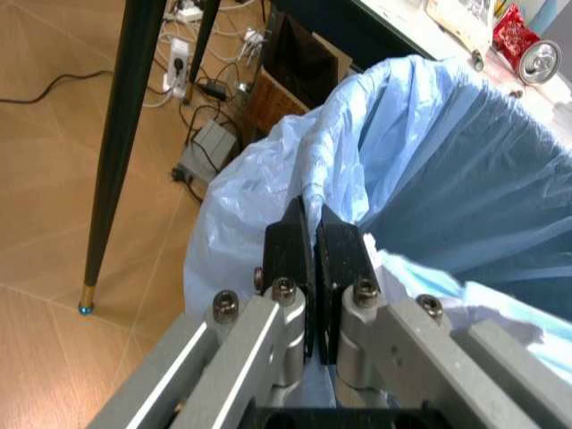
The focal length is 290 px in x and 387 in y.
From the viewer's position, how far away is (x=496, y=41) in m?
0.518

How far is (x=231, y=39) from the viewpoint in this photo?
1675mm

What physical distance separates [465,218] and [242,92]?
135.0 cm

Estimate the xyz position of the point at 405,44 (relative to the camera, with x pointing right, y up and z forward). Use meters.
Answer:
(0.131, 0.139, 0.305)

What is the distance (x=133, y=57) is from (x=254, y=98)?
724mm

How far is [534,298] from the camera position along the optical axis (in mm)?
207

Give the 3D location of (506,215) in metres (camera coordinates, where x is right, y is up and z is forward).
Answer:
(0.162, 0.001, 0.207)

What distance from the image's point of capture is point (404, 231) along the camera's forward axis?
24.2cm

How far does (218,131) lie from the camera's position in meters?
1.193

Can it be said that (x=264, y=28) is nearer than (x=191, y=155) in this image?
No

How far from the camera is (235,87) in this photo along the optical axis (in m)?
1.464

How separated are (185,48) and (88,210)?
62.4cm

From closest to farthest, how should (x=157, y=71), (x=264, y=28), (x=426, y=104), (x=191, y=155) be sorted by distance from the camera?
(x=426, y=104) → (x=191, y=155) → (x=157, y=71) → (x=264, y=28)

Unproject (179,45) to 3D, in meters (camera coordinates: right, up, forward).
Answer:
(-0.426, 0.528, 1.166)

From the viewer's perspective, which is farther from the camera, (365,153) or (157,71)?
(157,71)

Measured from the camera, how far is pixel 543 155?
7.21 inches

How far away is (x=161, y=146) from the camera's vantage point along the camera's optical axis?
1.094 meters

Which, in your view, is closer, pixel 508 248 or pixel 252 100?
pixel 508 248

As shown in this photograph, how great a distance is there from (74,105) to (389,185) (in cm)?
118.2

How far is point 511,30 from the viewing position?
0.507 metres

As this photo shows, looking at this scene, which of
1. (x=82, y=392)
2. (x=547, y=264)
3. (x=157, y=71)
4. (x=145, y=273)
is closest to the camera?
(x=547, y=264)

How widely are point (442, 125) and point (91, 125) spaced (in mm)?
1143

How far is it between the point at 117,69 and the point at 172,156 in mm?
696
